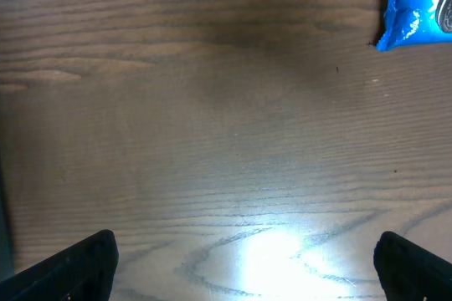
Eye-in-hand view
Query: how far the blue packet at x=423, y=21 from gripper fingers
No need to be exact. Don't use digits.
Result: twenty-six centimetres
